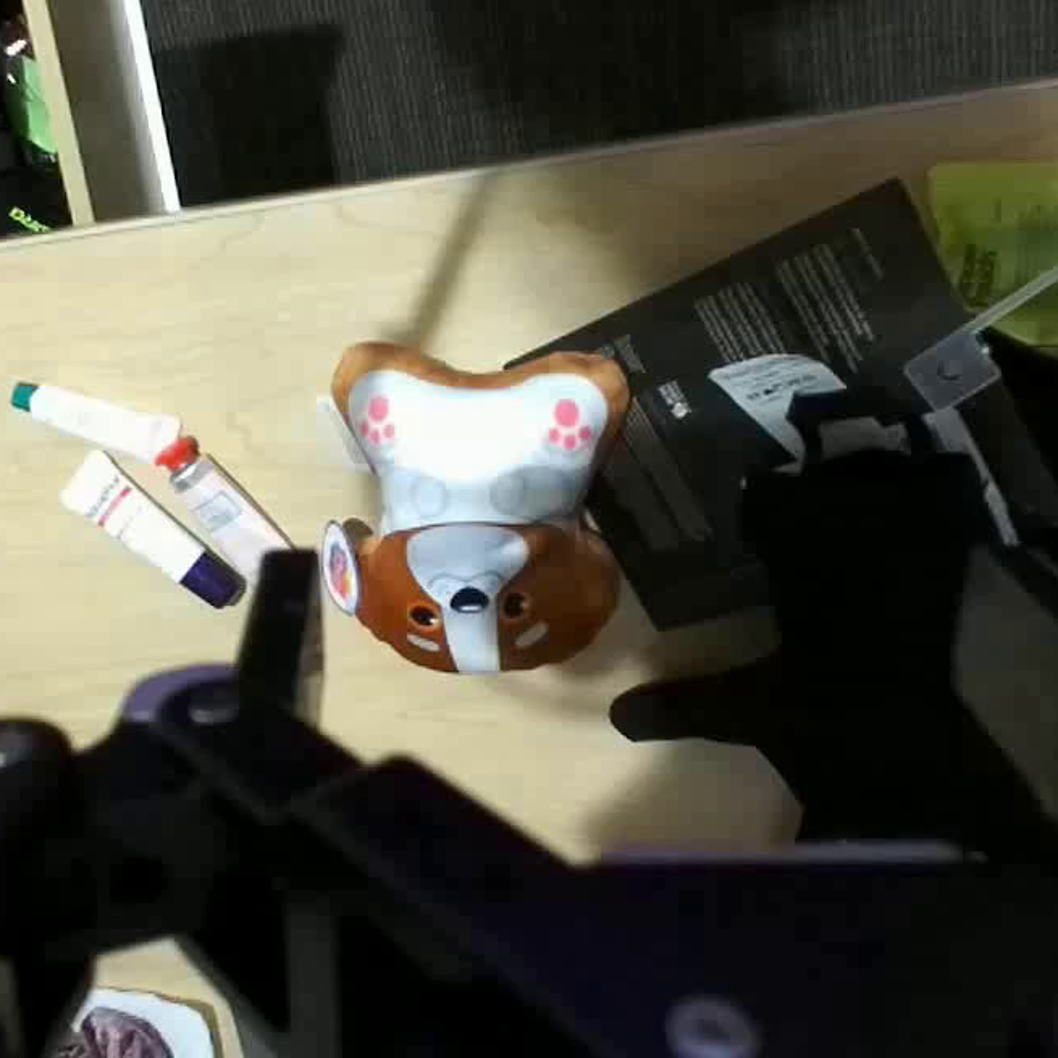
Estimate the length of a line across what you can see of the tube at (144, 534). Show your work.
Actual span ≈ 8.4 cm
Opposite edges: (75, 471), (223, 605)
Apparent span = √((223 - 75)² + (605 - 471)²) = 200 px
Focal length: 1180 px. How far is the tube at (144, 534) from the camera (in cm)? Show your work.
Distance from the camera = focal length × actual span / apparent span = 1180 × 8.4 / 200 = 49.6 cm
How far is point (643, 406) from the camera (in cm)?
43.5
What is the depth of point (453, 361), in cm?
45.9
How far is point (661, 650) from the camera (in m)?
0.48
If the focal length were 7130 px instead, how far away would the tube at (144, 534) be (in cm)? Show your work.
Distance from the camera = focal length × actual span / apparent span = 7130 × 8.4 / 200 = 299.5 cm
